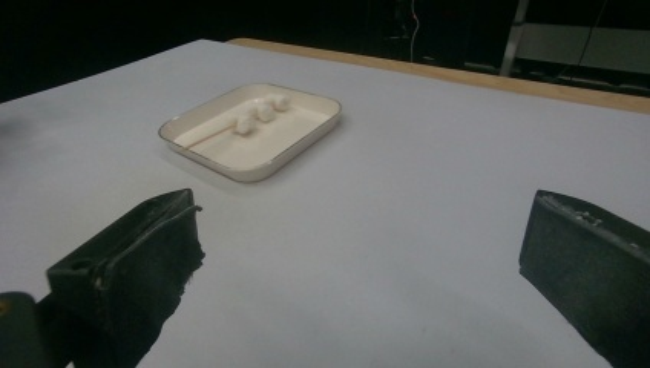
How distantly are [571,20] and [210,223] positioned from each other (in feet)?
5.60

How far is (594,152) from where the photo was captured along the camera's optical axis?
0.940 feet

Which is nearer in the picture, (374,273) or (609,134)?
(374,273)

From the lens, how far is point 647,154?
0.920 feet

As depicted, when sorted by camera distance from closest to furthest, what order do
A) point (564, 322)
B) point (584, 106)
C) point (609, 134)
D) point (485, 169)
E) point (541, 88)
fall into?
point (564, 322)
point (485, 169)
point (609, 134)
point (584, 106)
point (541, 88)

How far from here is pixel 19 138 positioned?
38.6 centimetres

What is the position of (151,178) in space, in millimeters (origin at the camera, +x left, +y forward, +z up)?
(158, 304, 6)

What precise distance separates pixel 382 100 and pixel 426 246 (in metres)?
0.22

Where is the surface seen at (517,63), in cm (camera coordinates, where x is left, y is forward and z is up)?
(-92.1, 157.0, 57.7)

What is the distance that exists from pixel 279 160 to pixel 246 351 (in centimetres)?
15.6

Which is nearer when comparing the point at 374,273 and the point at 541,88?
the point at 374,273

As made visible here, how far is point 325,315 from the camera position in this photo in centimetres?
18.9

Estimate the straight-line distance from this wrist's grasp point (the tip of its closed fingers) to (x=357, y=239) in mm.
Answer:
123

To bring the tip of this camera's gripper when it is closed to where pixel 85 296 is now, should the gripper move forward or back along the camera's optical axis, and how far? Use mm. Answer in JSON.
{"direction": "back", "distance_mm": 55}

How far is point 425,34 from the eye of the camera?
1.80 m

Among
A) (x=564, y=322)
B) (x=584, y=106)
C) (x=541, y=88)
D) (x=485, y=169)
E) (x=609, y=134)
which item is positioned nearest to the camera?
(x=564, y=322)

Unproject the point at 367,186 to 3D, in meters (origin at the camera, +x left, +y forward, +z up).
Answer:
(-0.036, 0.273, -0.001)

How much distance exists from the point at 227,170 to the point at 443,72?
37.4cm

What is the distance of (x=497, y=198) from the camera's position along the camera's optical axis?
0.25 meters

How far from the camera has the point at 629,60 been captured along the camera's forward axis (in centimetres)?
128.4

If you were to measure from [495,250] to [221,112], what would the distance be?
0.32 m

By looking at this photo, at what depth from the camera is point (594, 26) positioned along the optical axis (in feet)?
4.30

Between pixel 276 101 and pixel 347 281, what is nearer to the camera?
pixel 347 281

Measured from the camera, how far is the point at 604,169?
269mm

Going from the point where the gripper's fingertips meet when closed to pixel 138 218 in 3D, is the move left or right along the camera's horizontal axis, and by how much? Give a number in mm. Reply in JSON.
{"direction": "left", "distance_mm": 50}

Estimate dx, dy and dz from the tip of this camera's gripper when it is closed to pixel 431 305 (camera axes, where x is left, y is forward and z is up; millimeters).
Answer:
(-52, 76, -61)

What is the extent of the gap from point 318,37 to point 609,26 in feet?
3.81
